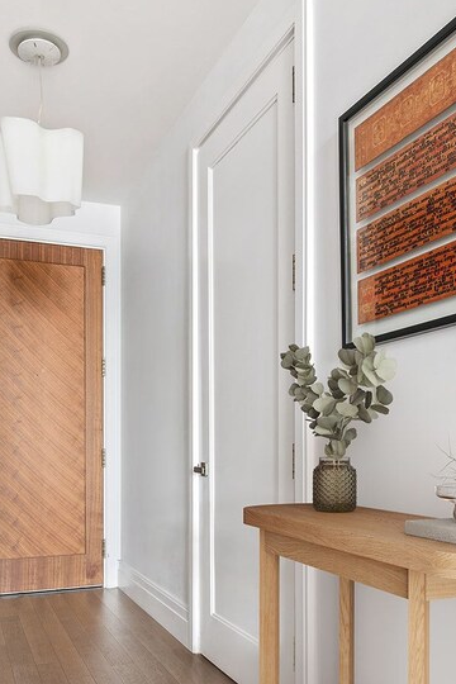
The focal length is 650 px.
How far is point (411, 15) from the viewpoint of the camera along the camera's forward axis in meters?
1.81

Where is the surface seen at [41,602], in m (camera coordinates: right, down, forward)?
(-1.13, 1.57, 3.68)

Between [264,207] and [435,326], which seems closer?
[435,326]

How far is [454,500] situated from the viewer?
48.7 inches

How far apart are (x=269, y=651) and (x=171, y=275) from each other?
7.39ft

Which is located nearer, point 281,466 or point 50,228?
point 281,466

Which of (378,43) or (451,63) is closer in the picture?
(451,63)

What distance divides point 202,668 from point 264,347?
1.41 metres

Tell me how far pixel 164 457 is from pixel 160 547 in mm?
504

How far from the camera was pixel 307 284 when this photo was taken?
215cm

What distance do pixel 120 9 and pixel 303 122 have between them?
0.93 metres

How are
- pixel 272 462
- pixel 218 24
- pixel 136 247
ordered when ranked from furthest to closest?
pixel 136 247
pixel 218 24
pixel 272 462

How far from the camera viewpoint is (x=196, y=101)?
3.23m

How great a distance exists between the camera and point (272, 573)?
1.65 m

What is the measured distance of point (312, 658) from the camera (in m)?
1.97

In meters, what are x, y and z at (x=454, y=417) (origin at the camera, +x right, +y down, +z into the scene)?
(0.52, 0.18, 1.54)

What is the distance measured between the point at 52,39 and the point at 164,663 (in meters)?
2.65

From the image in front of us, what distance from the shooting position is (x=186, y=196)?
3.30m

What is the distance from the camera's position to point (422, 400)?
64.7 inches

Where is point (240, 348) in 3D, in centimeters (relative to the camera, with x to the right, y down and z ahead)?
(4, 4, 265)

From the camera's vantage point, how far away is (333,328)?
80.2 inches

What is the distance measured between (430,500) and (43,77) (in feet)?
8.22

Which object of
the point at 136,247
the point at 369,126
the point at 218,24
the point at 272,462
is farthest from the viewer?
the point at 136,247
